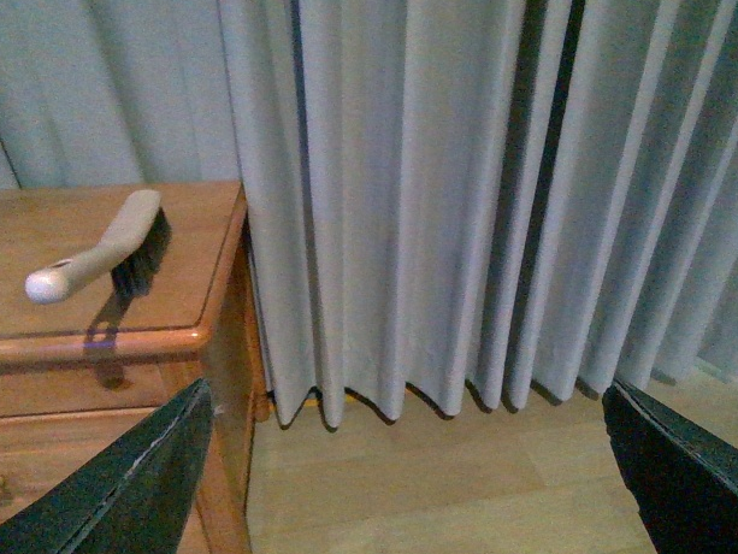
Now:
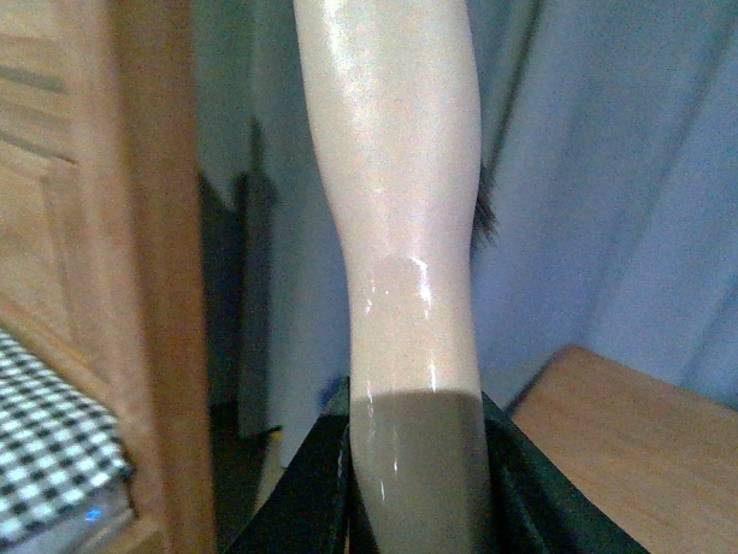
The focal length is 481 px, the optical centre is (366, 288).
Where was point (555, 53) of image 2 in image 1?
out of view
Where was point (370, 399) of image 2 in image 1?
moved
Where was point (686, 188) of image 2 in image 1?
out of view
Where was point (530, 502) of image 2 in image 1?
on the gripper
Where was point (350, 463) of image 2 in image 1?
on the gripper
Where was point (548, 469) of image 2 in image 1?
on the gripper
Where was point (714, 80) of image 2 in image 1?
out of view
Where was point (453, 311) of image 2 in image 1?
moved
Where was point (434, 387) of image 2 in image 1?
moved
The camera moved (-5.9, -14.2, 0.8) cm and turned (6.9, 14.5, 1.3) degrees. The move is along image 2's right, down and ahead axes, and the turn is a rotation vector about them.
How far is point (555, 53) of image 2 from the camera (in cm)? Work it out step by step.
In image 1: out of view, so can't triangulate
Depth ≈ 52.9 cm
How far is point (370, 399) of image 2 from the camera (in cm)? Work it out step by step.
In image 1: it moved, so can't triangulate
Depth ≈ 7.8 cm
